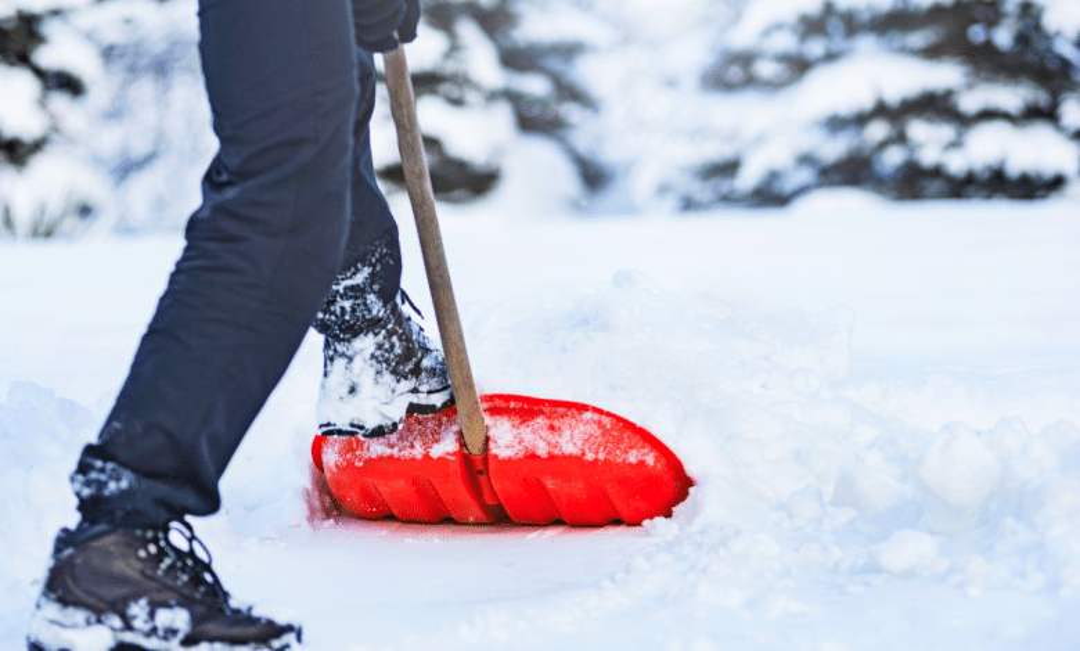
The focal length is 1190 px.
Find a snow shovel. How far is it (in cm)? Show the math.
Pixel: (499, 425)
Edges: (387, 56), (553, 521)
Size in the image = sqrt((553 - 387)^2 + (521 - 56)^2) = 494 px
Real size ≈ 68.7 cm
Depth = focal length * real size / size in the image = 1190 * 68.7 / 494 = 165.5 cm
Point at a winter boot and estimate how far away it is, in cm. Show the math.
Pixel: (381, 378)
Edges: (319, 417), (432, 345)
Size in the image = sqrt((432 - 319)^2 + (417 - 345)^2) = 134 px
Real size ≈ 18.3 cm
Depth = focal length * real size / size in the image = 1190 * 18.3 / 134 = 162.5 cm
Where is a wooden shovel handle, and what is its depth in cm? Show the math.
Pixel: (434, 250)
Edges: (392, 50), (478, 452)
Size in the image = sqrt((478 - 392)^2 + (452 - 50)^2) = 411 px
Real size ≈ 53.9 cm
Depth = focal length * real size / size in the image = 1190 * 53.9 / 411 = 156.1 cm
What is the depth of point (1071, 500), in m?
1.33
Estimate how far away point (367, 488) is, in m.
1.73
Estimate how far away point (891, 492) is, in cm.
148.5
